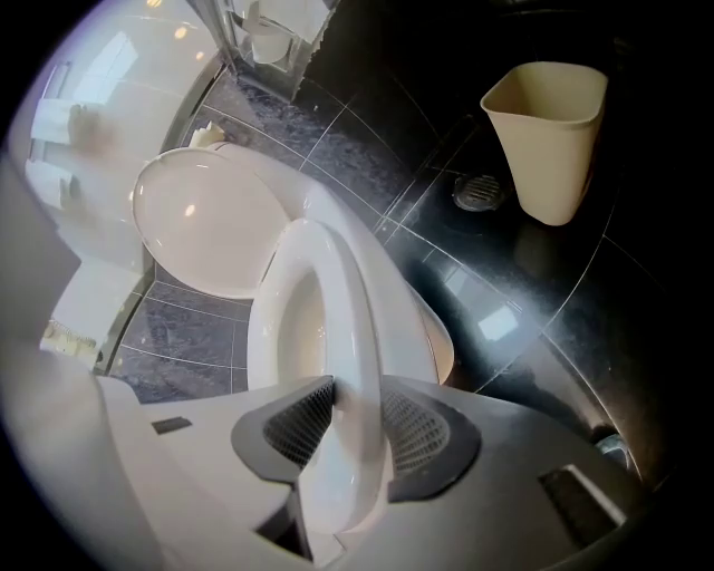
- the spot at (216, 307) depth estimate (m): 0.621
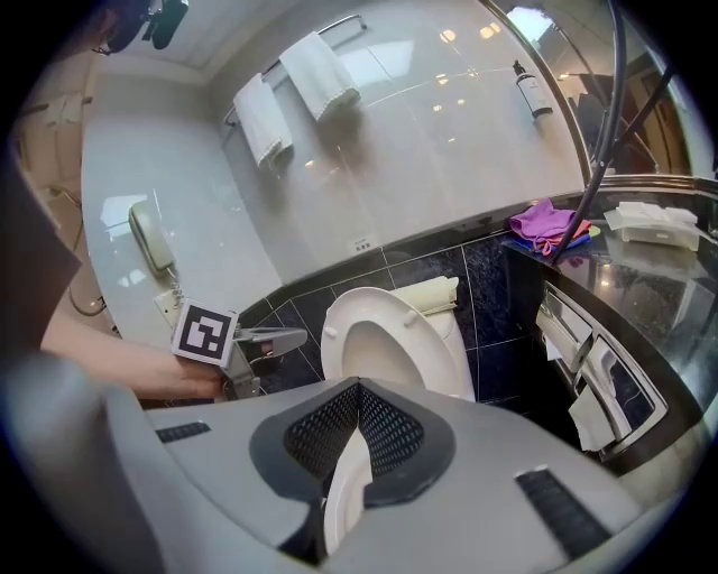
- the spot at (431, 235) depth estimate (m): 0.449
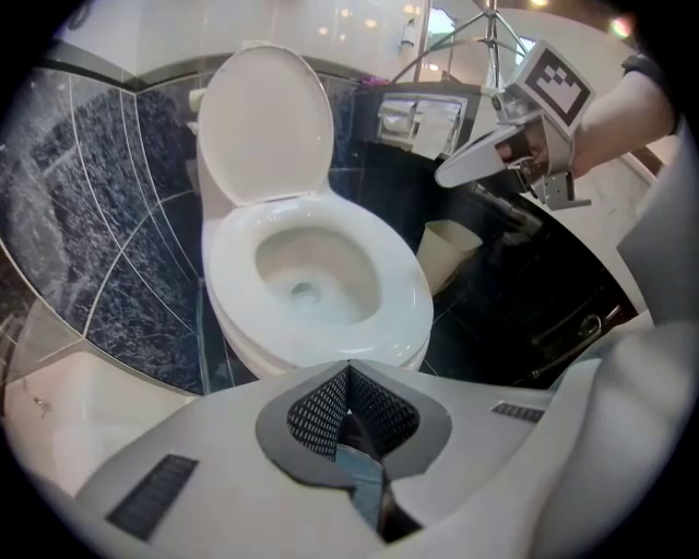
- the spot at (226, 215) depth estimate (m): 0.367
